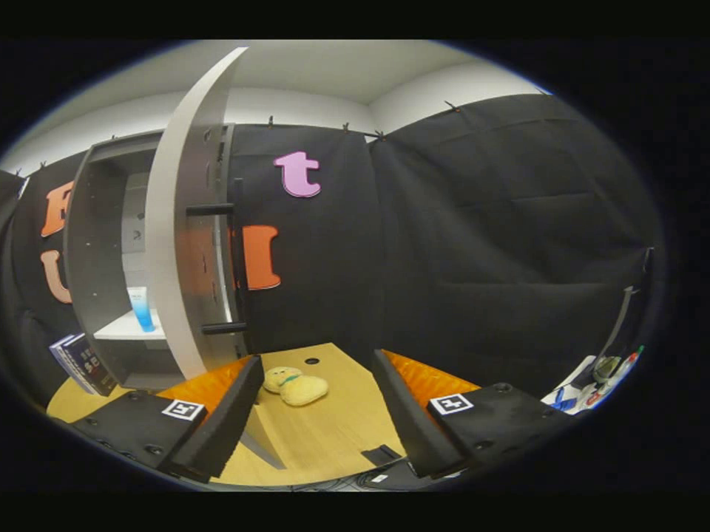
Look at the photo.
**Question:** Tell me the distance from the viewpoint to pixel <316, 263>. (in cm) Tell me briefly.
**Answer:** It's roughly 108.8 cm from the lens.

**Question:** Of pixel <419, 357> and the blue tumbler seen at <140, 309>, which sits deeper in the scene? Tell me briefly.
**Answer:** I'd go with pixel <419, 357>.

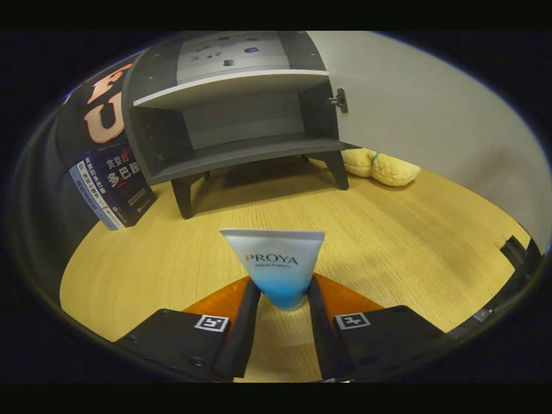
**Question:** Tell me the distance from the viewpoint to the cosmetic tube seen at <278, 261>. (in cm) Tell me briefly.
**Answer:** It's roughly 9.9 cm from the lens.

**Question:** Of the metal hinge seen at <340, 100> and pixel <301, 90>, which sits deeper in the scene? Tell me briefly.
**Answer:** I'd go with pixel <301, 90>.

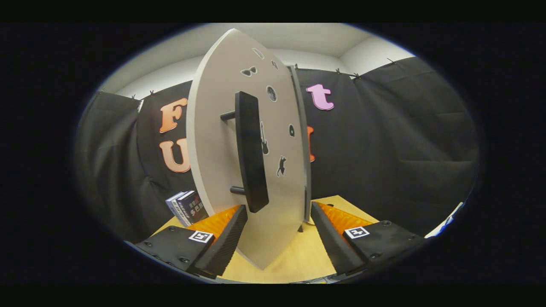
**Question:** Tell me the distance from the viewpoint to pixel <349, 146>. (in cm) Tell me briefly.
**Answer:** It's roughly 101.0 cm from the lens.

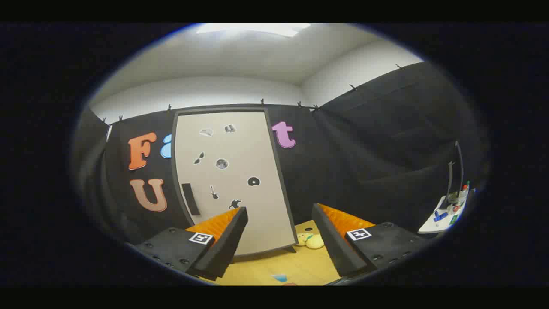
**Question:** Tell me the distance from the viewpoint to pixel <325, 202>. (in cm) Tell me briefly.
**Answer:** It's roughly 119.6 cm from the lens.

